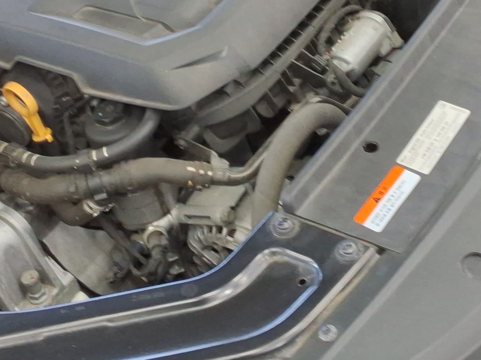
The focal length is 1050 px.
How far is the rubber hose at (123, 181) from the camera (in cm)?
115.8
